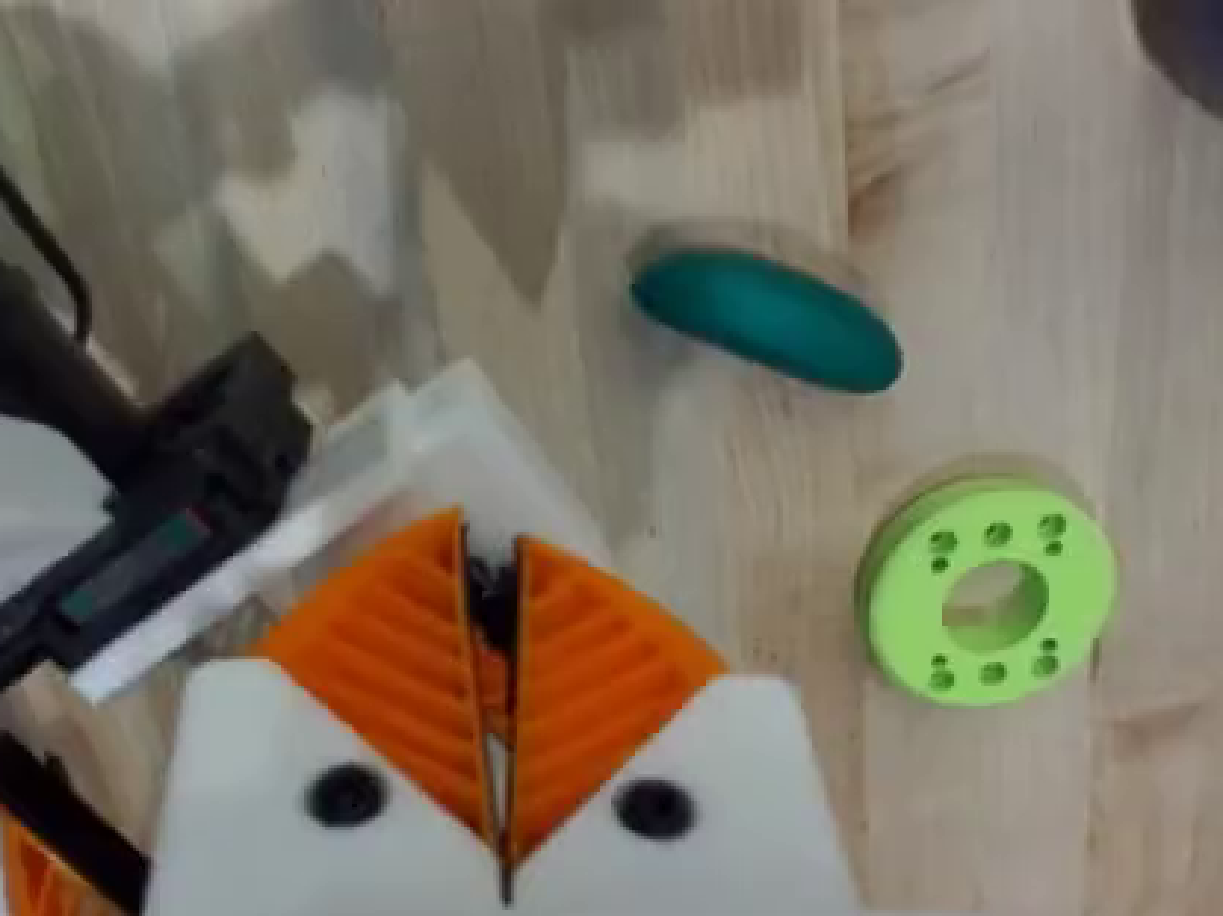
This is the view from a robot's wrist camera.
[INFO] the vegetable at column 766, row 314 width estimate: 3.2 cm
[INFO] the vegetable at column 766, row 314 longest visible dimension: 9.0 cm
